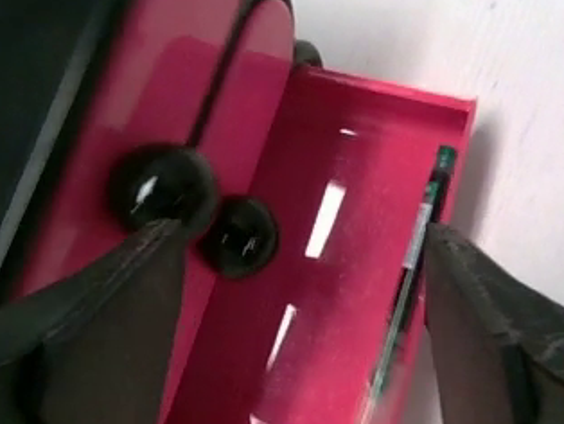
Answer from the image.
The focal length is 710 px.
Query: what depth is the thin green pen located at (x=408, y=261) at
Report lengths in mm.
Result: 310 mm
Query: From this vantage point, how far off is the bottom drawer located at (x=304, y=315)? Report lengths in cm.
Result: 32.2 cm
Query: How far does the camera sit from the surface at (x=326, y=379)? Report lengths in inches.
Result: 12.3 in
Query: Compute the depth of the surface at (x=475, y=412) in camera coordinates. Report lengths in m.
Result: 0.098 m
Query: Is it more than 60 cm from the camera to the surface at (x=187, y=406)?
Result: no
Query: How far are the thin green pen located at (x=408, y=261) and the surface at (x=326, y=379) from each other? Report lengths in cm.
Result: 6.3 cm
